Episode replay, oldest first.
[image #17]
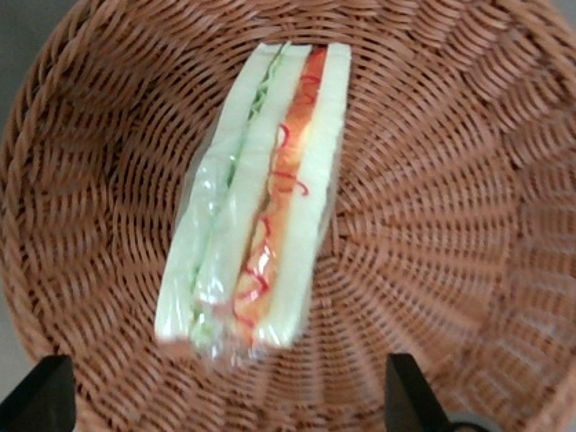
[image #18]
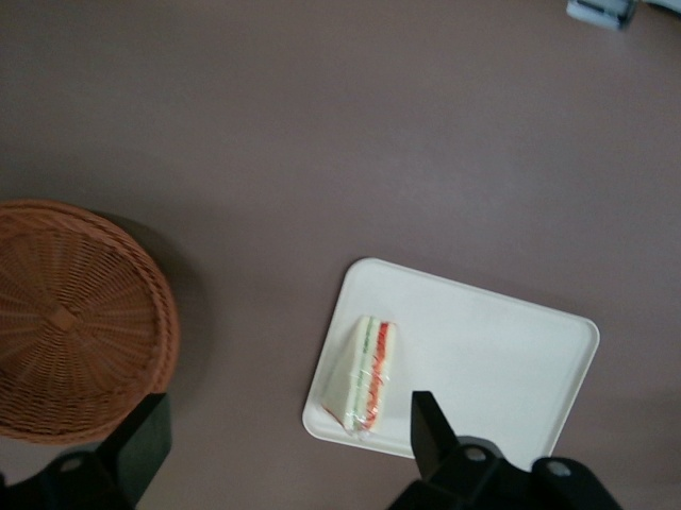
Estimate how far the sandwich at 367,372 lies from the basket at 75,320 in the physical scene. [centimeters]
~36.6 cm
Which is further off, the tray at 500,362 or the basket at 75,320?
The tray
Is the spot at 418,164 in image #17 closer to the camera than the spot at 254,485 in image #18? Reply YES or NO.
YES
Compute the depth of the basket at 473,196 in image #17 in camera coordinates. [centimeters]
~26.8 cm
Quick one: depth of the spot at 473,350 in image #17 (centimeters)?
~28.3 cm
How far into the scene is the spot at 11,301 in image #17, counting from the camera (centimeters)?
~26.5 cm
